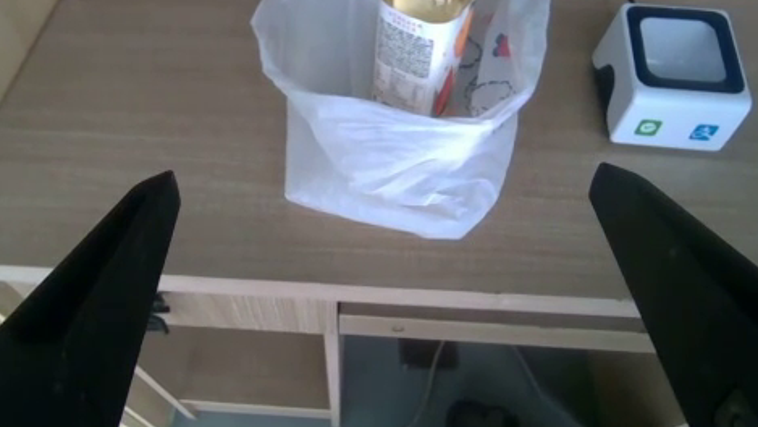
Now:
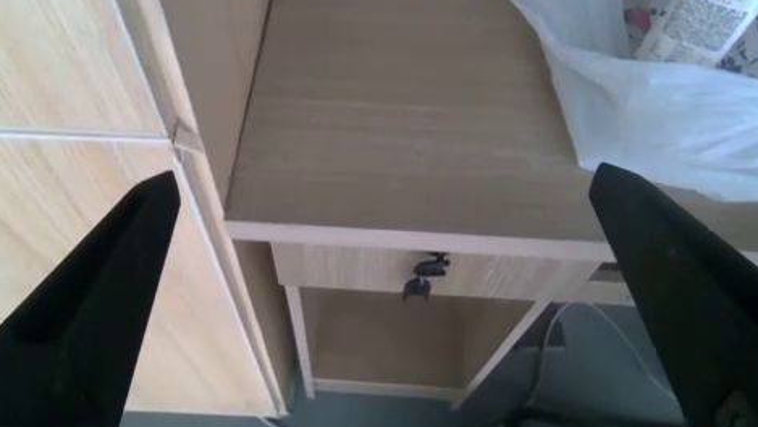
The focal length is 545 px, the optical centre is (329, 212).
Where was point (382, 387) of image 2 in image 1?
[255, 408]
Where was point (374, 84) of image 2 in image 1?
[118, 114]
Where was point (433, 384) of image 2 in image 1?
[306, 405]
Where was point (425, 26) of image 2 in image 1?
[194, 50]
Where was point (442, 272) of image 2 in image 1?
[167, 309]
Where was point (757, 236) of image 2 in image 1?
[463, 274]
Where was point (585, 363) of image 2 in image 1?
[478, 380]
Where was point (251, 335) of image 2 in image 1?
hidden
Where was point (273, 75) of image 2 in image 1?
[20, 105]
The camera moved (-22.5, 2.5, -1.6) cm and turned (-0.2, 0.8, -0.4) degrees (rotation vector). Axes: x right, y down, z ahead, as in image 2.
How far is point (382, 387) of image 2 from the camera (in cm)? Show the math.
Same point in image 1: (255, 408)
Lens distortion: small
Without the rotation = (255, 408) rotated by (0.2, -0.8, 0.4) degrees = (246, 406)
Shift in x = 246 − 382 = -136 px
Pixels from centre = 246 − 329 = -83 px
Depth = (focal length × move right − pixels from centre × move ahead) / shift = (545 × (-22.5) − (-83) × (-1.6)) / (-136) = (-12262.5 − 132.8) / (-136) = -12395.3 / (-136) = 91.1 cm
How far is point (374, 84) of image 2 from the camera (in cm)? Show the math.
Same point in image 1: (118, 114)
Lens distortion: small
Without the rotation = (118, 114) rotated by (0.2, -0.8, 0.4) degrees = (110, 110)
Shift in x = 110 − 374 = -264 px
Pixels from centre = 110 − 329 = -219 px
Depth = (focal length × move right − pixels from centre × move ahead) / shift = (545 × (-22.5) − (-219) × (-1.6)) / (-264) = (-12262.5 − 350.4) / (-264) = -12612.9 / (-264) = 47.8 cm
